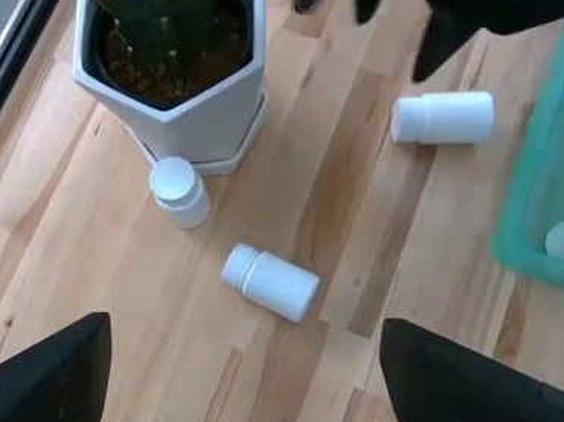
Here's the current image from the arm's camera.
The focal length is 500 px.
> A lid slides in horizontally and hides the bottle seen at x=272, y=282 only after hiding the cactus. From which side of the image does it enter: right or left?
[a] left
[b] right
a
> If this photo were rotated 90 degrees counterclockwise, would the cactus be above or below the bottle seen at x=272, y=282?
[a] below
[b] above
a
